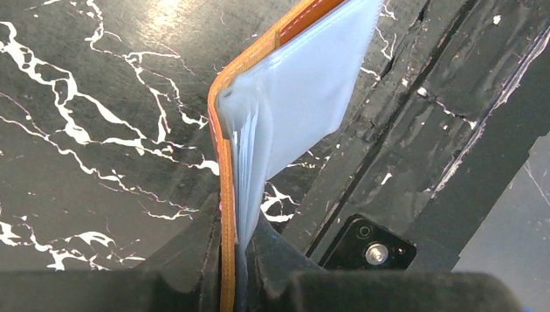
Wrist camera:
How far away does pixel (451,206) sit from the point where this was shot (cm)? 34.4 centimeters.
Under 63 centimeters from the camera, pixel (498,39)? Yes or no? Yes.
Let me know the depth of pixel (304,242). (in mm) 335 millimeters.
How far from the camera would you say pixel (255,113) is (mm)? 111 millimeters.
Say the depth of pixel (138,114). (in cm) 28.3 centimeters.
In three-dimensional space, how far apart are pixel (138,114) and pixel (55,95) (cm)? 6.3 centimeters.
